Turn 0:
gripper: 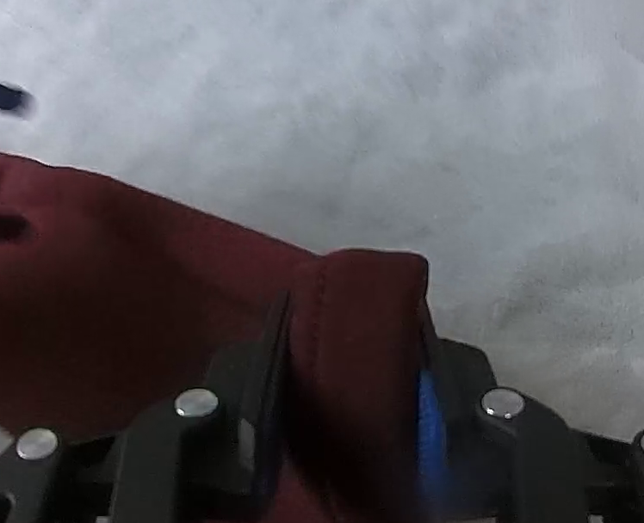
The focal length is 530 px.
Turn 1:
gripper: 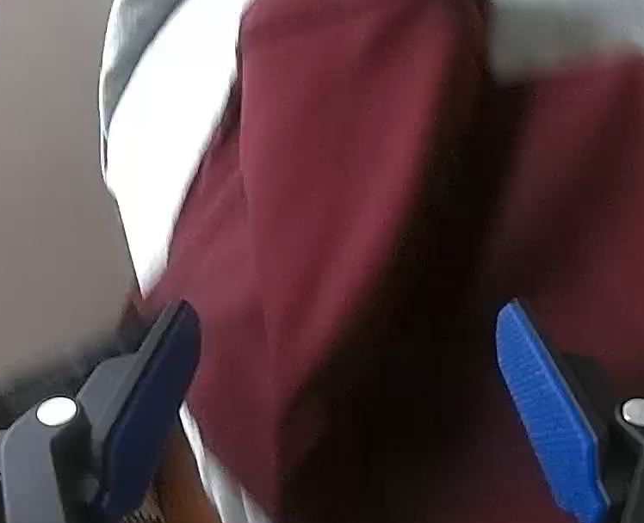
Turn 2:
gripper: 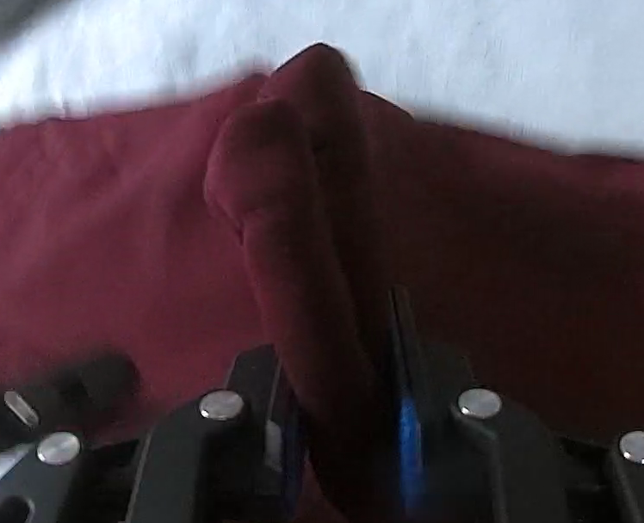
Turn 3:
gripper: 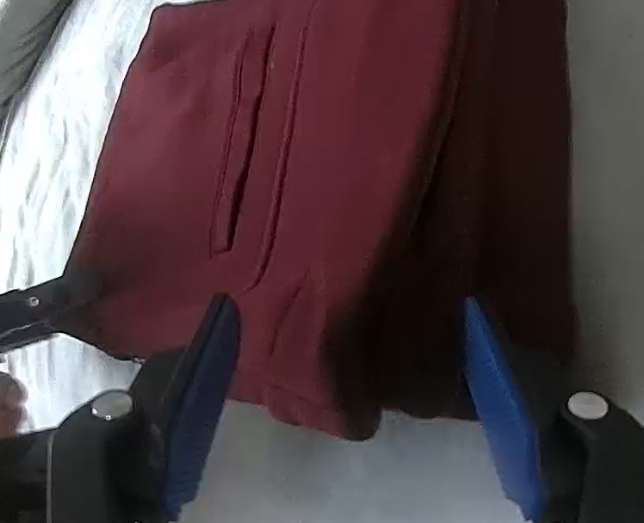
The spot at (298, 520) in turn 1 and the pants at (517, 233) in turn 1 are 12.7cm apart.
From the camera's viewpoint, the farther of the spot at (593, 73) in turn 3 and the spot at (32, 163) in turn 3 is the spot at (32, 163) in turn 3.
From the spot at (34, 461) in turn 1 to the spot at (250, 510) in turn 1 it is 19.4cm.
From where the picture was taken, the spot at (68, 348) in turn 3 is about 42.1cm away.
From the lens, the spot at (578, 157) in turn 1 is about 14.3cm away.
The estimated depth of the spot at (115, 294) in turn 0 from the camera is 20.9cm.
